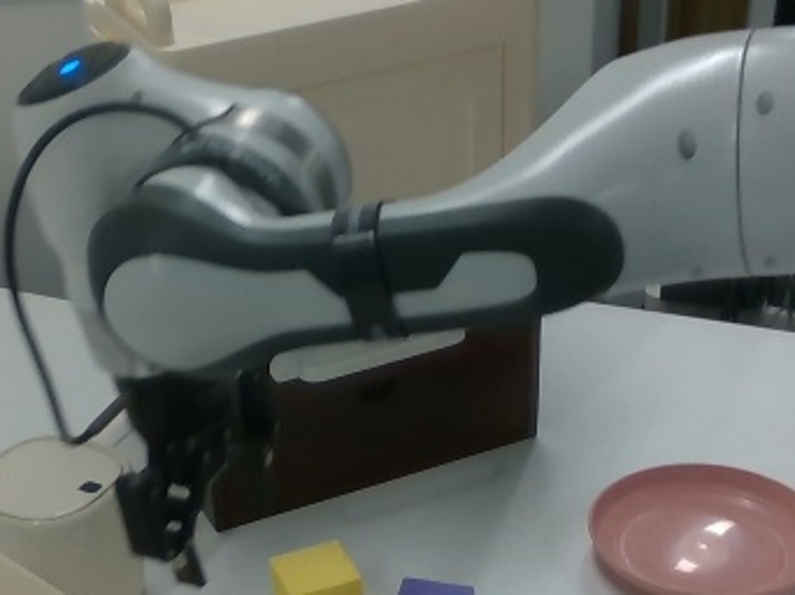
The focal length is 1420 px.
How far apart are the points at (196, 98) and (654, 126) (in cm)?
24.4
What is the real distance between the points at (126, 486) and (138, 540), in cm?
4.3
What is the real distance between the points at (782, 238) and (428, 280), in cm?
15.3
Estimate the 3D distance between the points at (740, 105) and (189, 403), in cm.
37.3
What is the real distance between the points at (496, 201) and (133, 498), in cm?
34.0
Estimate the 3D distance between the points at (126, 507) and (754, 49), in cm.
45.1
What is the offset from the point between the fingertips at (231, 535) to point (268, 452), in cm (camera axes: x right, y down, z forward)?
2.5, -5.7, -0.2
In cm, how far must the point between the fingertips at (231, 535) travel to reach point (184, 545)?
7.0
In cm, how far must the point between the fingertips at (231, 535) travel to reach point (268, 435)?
7.3
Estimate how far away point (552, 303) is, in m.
0.635
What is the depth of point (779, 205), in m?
0.604
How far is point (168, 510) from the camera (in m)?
0.907
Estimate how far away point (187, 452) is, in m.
0.890
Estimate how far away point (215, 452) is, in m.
0.901
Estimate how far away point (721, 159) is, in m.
0.603
